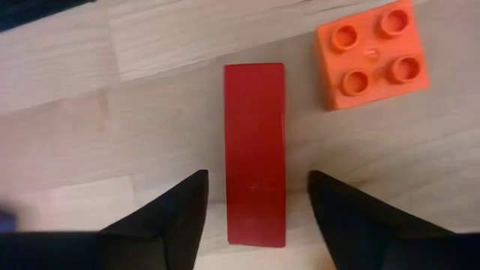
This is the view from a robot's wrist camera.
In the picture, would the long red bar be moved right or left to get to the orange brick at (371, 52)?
right
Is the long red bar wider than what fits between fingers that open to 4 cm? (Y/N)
N
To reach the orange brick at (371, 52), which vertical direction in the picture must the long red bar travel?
up
